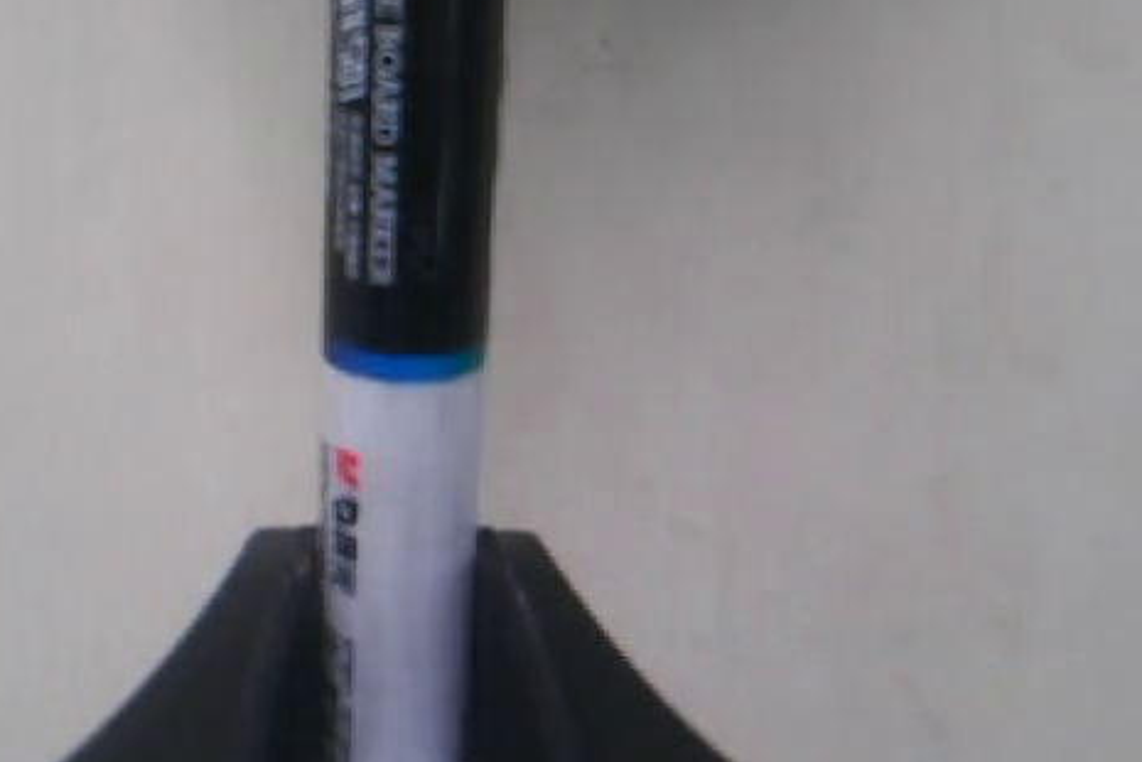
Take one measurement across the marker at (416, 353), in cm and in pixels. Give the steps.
Physical span ≈ 1.3 cm
Endpoints: (324, 351), (481, 355)
Span in the image = √((481 - 324)² + (355 - 351)²) = 157 px
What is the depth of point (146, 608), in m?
0.17
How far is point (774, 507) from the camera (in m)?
0.15
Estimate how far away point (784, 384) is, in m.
0.14
